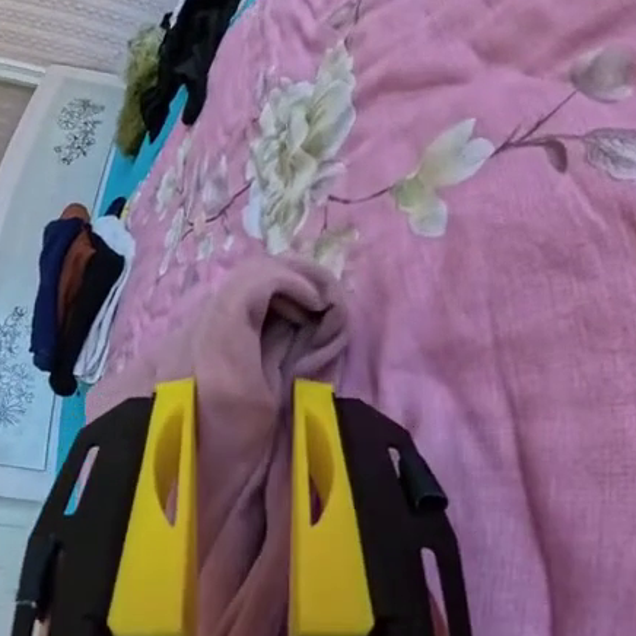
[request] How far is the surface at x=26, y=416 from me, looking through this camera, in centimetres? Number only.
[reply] 103.3
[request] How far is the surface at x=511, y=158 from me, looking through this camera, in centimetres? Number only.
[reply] 14.2
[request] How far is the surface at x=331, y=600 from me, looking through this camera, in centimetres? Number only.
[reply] 5.8
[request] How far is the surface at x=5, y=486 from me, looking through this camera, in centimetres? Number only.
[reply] 93.8
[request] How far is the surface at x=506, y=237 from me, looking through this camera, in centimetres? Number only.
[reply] 13.5
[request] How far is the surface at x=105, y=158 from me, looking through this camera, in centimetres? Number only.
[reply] 142.7
